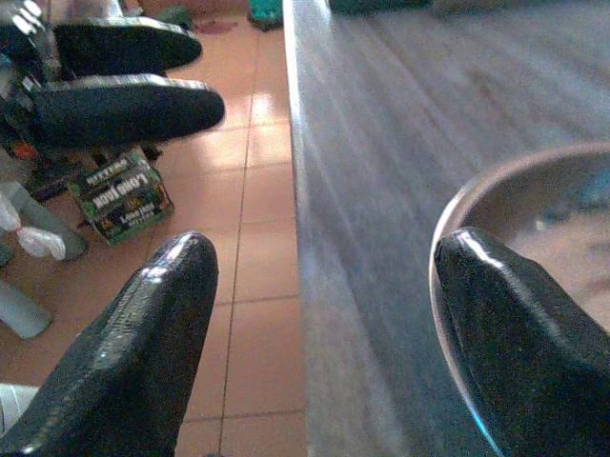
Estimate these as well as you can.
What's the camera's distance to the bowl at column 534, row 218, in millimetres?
Estimated at 143 millimetres.
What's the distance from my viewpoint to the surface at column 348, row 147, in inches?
The depth is 8 inches.
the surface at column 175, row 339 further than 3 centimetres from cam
yep
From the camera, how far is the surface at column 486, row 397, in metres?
Somewhere near 0.08 metres.
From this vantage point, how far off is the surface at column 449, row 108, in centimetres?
Roughly 22 centimetres from the viewpoint.
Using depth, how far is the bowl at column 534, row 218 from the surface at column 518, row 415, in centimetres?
Straight line: 10 centimetres.
